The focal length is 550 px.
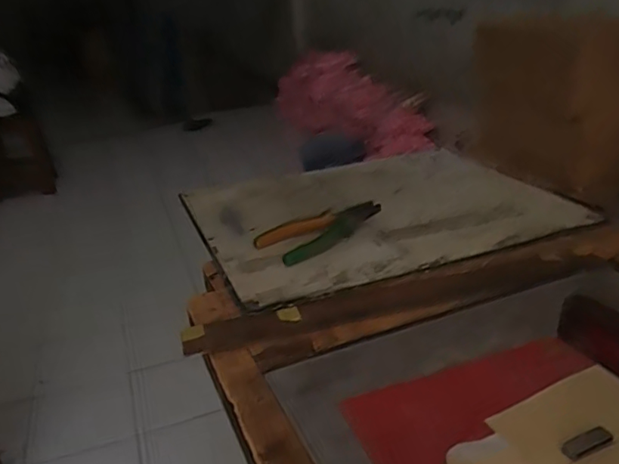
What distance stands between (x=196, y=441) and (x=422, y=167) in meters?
1.154

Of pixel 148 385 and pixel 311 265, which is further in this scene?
pixel 148 385

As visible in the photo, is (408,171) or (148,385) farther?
(148,385)

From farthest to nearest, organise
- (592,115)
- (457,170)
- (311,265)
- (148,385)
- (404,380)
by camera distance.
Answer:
(148,385), (457,170), (592,115), (311,265), (404,380)

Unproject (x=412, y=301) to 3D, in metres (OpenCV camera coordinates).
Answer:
(0.102, 0.069, 0.547)

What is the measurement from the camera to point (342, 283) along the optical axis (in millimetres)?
580

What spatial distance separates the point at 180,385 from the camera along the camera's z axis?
1.787m

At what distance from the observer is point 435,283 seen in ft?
1.903

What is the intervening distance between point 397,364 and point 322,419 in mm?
84

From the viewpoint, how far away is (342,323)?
0.514 metres

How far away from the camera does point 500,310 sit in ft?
1.747

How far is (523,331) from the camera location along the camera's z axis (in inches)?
19.22

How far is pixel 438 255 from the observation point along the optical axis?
0.627 m

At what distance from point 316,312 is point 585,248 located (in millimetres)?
333

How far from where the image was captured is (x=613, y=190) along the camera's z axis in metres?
0.853

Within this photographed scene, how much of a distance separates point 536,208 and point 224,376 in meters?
0.484

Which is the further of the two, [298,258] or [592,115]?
[592,115]

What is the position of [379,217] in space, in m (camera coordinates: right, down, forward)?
(0.090, -0.019, 0.709)

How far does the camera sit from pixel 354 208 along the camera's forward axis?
71.1 cm

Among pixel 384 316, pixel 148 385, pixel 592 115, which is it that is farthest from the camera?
pixel 148 385

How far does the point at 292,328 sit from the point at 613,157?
24.14 inches

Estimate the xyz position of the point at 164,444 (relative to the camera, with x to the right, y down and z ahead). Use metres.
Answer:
(-0.427, 0.626, 1.625)
